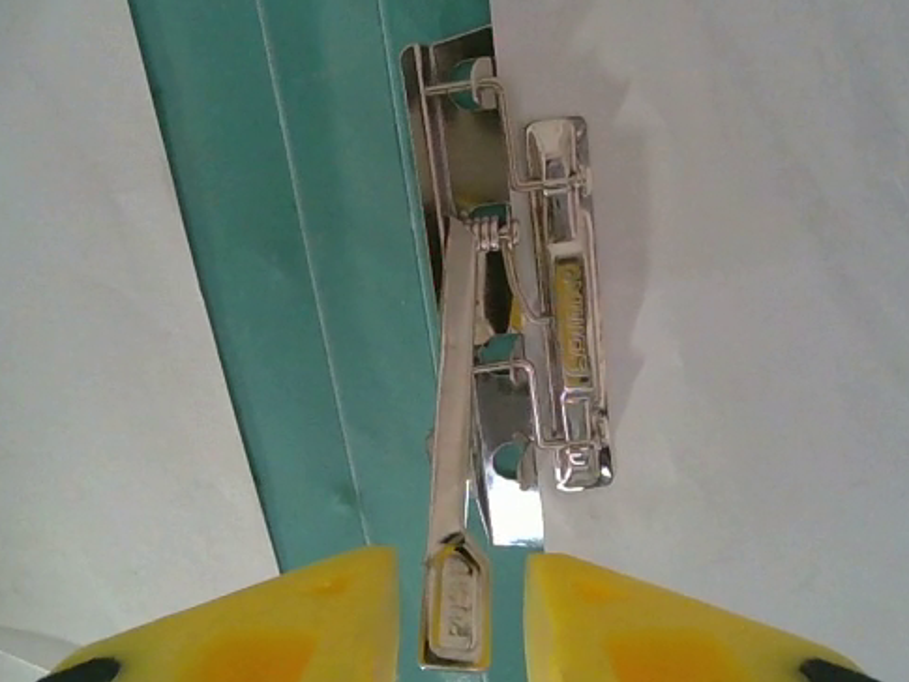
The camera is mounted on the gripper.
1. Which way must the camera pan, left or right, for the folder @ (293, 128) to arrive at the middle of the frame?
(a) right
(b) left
(b)
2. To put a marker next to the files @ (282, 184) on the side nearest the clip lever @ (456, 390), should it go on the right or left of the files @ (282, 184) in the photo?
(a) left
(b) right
(b)
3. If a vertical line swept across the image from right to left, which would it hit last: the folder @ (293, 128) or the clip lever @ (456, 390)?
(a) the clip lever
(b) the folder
(b)
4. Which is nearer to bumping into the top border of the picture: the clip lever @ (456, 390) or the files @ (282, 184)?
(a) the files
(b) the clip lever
(a)
